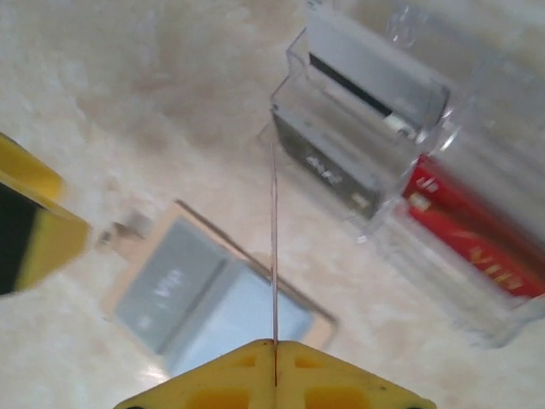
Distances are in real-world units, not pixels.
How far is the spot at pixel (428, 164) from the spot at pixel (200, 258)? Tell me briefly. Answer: Roughly 177 mm.
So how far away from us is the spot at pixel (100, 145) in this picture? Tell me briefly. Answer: Somewhere near 369 mm.
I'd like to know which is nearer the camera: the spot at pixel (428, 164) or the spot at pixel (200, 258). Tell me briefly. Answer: The spot at pixel (428, 164) is closer.
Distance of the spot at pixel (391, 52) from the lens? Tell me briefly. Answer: Approximately 203 mm.
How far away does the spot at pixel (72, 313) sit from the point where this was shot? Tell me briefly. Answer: The spot at pixel (72, 313) sits about 338 mm away.
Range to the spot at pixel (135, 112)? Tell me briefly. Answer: 367 mm, roughly.
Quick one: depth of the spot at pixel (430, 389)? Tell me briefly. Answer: Depth: 252 mm.
